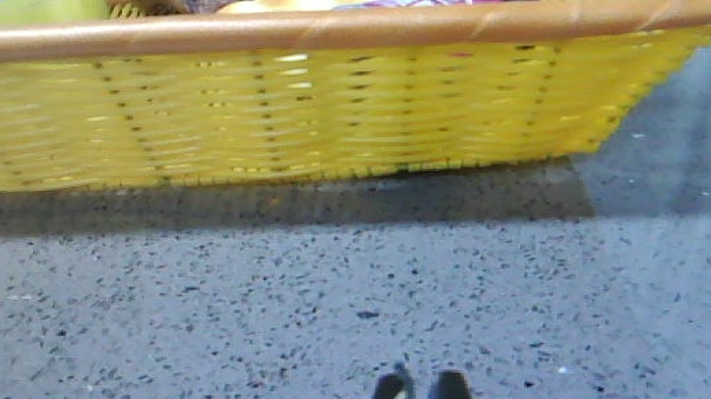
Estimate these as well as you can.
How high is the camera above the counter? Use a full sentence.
The camera is 5.9 inches above the counter.
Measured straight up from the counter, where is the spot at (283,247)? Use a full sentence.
Relative to the counter, the height of the spot at (283,247) is 0.0 inches.
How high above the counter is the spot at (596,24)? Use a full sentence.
The spot at (596,24) is 3.0 inches above the counter.
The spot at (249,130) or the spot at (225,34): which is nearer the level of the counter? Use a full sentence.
The one that's lower is the spot at (249,130).
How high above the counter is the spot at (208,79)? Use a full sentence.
Measured up from the counter, the spot at (208,79) is at 2.4 inches.
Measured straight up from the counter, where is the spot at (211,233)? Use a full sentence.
The spot at (211,233) is 0.0 inches above the counter.
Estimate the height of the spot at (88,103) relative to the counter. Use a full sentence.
The spot at (88,103) is 2.0 inches above the counter.
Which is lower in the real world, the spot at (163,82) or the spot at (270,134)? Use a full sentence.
The one that's lower is the spot at (270,134).
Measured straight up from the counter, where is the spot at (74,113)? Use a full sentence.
Measured up from the counter, the spot at (74,113) is at 1.9 inches.
